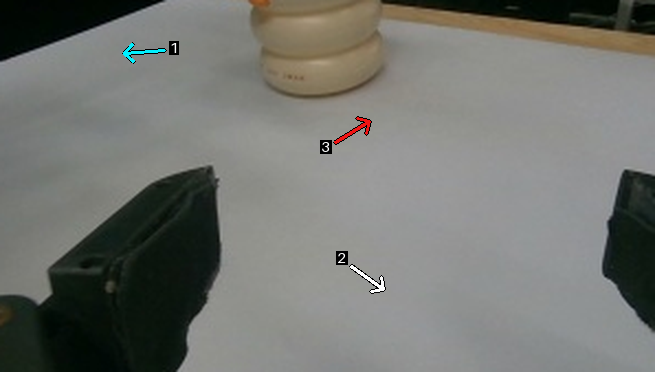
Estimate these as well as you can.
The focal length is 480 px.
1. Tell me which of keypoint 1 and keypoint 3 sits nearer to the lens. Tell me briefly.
Closer: keypoint 3
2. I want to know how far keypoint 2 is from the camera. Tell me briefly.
21.4 cm, roughly.
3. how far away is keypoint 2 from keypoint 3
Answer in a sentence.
It's about 14.8 cm.
